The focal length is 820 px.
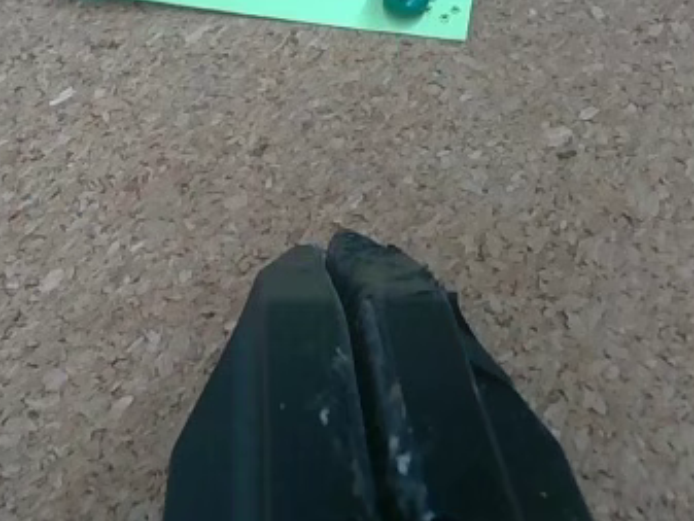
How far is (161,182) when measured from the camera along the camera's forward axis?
0.118 meters

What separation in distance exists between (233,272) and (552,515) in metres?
0.058

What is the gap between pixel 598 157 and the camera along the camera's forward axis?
121mm

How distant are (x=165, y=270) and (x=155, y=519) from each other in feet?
0.109

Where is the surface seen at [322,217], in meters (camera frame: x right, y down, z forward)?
(-0.004, -0.006, 0.115)

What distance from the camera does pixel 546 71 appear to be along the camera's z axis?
0.131 metres

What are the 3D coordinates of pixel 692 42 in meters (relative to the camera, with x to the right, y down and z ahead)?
(0.057, -0.036, 0.135)

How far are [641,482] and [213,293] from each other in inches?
2.21

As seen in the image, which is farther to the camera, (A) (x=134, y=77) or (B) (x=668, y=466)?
(A) (x=134, y=77)

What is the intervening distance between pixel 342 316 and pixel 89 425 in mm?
37

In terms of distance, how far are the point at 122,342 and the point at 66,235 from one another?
2.0cm

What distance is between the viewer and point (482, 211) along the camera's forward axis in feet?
0.380

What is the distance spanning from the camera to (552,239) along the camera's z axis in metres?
0.113

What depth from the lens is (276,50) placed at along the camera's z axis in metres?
0.134

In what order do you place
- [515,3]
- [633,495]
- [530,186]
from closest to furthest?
1. [633,495]
2. [530,186]
3. [515,3]

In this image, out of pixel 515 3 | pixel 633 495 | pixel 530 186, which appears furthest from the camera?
pixel 515 3

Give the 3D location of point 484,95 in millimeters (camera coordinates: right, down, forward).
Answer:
(22, -26, 128)

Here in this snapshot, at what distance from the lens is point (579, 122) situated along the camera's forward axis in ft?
0.410

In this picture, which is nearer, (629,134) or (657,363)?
(657,363)

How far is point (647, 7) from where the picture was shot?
14.0 centimetres

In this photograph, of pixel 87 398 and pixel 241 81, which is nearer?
pixel 87 398

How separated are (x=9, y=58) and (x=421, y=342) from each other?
0.096m

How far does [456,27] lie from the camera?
0.449 feet
